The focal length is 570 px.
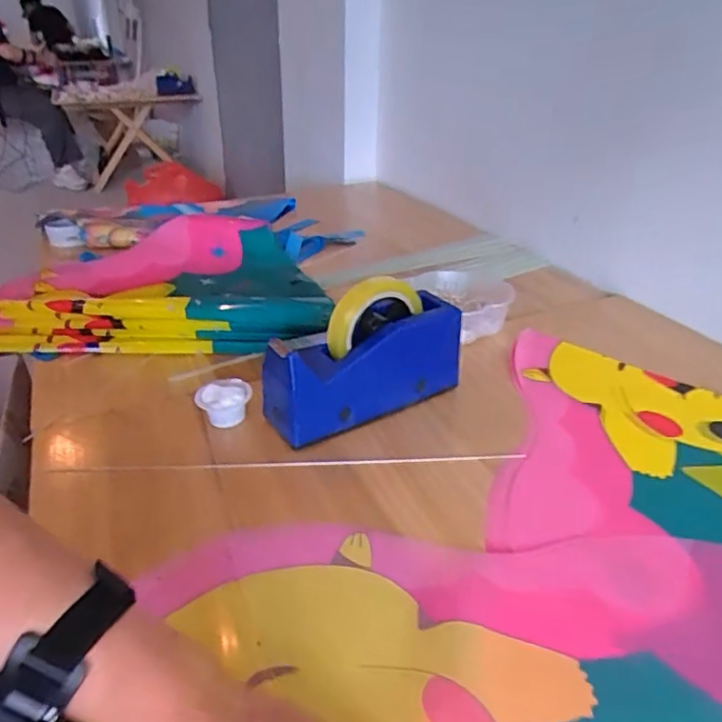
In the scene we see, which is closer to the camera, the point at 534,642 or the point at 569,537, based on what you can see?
the point at 534,642

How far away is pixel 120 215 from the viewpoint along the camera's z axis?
114.3cm

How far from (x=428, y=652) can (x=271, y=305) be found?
0.44 m

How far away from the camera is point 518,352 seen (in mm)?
674

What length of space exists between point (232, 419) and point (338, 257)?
0.50m

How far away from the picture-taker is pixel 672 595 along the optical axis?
394mm

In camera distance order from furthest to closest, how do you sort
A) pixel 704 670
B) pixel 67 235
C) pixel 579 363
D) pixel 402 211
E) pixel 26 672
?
pixel 402 211 > pixel 67 235 > pixel 579 363 > pixel 704 670 > pixel 26 672

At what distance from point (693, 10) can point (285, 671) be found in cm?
41.0

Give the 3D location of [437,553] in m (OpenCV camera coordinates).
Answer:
(0.058, 0.145, 0.424)

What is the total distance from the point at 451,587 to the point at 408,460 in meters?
0.14

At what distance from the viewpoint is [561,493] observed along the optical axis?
18.65 inches

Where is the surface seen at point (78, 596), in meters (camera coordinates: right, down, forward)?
(-0.143, 0.119, 0.286)

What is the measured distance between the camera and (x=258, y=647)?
36.2cm

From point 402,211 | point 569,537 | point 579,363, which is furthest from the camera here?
point 402,211

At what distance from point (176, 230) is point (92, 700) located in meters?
0.87

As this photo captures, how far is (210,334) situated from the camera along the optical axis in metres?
0.70

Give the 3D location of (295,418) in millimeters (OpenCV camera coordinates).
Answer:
(-60, 53, 522)

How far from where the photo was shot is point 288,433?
53.0 centimetres

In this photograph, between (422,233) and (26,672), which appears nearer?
(26,672)

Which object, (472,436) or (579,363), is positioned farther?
(579,363)

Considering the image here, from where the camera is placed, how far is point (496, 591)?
15.54 inches

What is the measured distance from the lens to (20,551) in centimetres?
28.1

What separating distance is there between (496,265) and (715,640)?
64.7 cm
